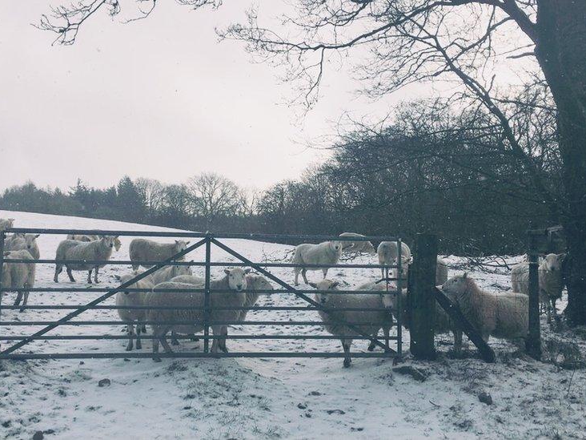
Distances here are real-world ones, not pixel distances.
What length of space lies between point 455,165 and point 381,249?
8.57 meters

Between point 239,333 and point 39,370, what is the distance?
142 inches

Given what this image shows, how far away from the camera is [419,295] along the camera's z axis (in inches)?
282

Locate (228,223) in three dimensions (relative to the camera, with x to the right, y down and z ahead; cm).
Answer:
(-732, 37, 5732)

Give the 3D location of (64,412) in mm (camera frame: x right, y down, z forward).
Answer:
(-2359, 1983, 5146)

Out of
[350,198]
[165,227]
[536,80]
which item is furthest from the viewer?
[165,227]

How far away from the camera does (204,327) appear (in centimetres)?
673

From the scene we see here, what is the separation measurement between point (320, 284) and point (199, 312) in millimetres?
2119

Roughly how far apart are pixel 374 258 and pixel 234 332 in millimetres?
13950

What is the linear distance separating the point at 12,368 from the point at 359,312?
4.72 m

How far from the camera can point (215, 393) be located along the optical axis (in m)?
5.74

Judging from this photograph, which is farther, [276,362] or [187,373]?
[276,362]

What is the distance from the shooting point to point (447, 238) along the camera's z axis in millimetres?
12293

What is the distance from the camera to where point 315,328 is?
31.0 feet

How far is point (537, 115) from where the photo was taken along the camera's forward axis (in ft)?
29.2

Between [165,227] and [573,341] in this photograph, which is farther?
[165,227]

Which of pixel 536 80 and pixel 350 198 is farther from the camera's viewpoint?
pixel 350 198

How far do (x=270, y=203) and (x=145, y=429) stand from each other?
44271 mm

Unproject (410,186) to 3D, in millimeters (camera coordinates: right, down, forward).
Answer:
(2389, -686, 10508)

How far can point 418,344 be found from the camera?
7127 millimetres

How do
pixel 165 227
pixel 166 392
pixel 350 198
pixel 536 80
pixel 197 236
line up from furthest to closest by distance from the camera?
pixel 165 227, pixel 350 198, pixel 536 80, pixel 197 236, pixel 166 392

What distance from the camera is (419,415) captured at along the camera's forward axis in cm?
555

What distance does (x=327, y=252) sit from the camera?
613 inches
